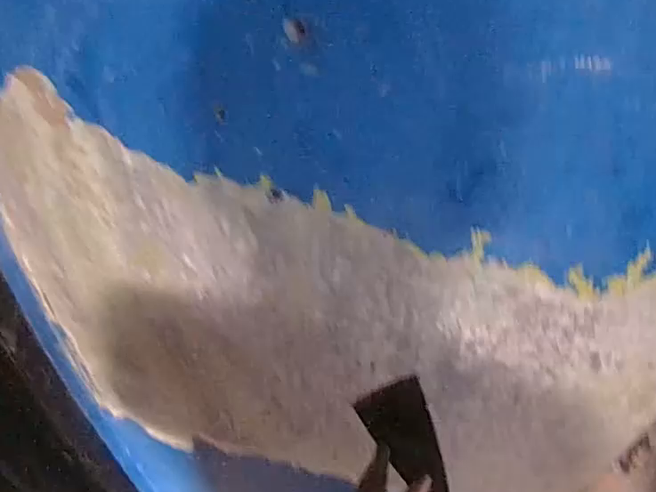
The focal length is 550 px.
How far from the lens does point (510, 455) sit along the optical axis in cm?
45.6

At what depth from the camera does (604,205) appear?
0.26m

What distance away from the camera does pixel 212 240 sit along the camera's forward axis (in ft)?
1.22

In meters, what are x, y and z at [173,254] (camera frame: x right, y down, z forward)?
(-0.114, 0.009, 0.397)

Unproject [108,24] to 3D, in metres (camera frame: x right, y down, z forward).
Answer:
(-0.126, -0.121, 0.275)

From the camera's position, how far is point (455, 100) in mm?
249

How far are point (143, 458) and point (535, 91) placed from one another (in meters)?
0.80

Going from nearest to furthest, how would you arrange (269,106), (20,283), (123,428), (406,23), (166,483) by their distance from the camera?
(406,23)
(269,106)
(20,283)
(123,428)
(166,483)

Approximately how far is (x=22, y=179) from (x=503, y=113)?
0.37 metres

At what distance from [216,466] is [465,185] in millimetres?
571

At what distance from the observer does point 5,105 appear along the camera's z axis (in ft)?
1.14

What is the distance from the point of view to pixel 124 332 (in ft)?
1.70

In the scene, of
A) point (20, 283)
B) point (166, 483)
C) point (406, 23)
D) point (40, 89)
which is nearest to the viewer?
point (406, 23)

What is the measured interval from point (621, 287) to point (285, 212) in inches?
8.20

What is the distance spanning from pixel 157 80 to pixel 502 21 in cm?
19.1

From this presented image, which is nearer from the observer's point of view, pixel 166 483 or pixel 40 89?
pixel 40 89

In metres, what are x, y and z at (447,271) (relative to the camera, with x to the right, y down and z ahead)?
(0.071, 0.016, 0.325)

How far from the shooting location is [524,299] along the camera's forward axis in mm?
321

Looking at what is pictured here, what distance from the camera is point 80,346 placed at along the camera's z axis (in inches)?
22.79

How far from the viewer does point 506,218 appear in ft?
0.94

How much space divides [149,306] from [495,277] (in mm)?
298
